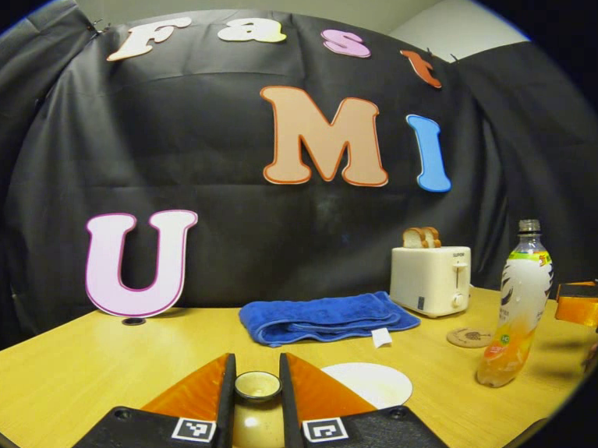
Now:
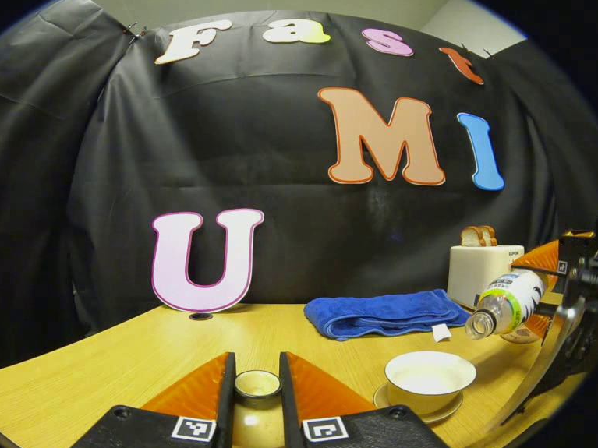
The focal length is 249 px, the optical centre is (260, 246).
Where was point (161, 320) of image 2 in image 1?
[95, 325]
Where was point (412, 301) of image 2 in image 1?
[352, 305]
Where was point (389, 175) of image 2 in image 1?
[328, 176]
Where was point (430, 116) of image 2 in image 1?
[377, 117]
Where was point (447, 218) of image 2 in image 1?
[389, 220]
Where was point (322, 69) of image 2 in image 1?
[270, 68]
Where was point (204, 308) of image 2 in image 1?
[138, 313]
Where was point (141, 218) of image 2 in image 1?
[75, 219]
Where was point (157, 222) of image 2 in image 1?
[91, 223]
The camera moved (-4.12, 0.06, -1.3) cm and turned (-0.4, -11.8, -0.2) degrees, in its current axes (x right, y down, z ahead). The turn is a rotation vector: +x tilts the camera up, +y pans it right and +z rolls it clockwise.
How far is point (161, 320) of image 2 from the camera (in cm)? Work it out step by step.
In image 1: (95, 325)
Lens distortion: too large to triangulate
Depth by eye: about 51.2 cm
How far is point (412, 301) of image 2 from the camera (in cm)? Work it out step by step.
In image 1: (352, 305)
Lens distortion: too large to triangulate
Depth by eye: about 47.6 cm
